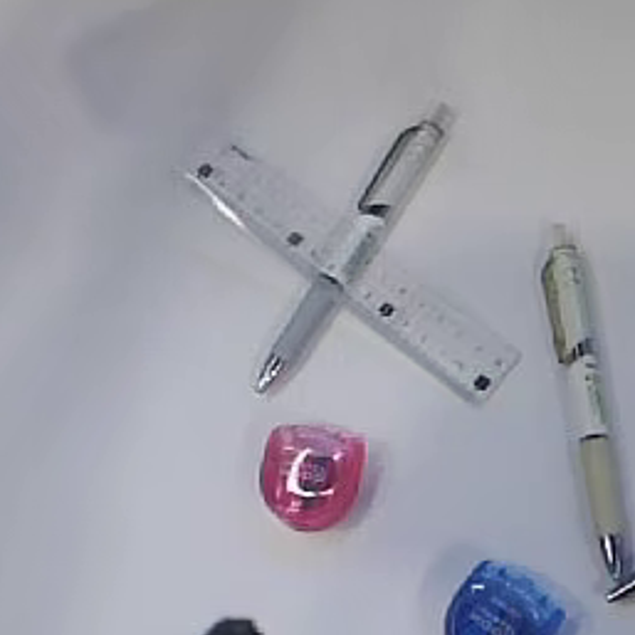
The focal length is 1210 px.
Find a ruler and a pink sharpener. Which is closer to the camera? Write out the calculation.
Ruler: pixel (255, 196), depth ≈ 51.5 cm
Pink sharpener: pixel (310, 478), depth ≈ 46.1 cm
Compare the depths: 46.1 < 51.5
Closer to the camera: pink sharpener
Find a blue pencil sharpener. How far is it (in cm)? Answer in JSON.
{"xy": [502, 621], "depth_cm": 43.2}
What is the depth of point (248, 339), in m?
0.51
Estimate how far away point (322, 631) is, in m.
0.46
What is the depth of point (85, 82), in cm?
56.4
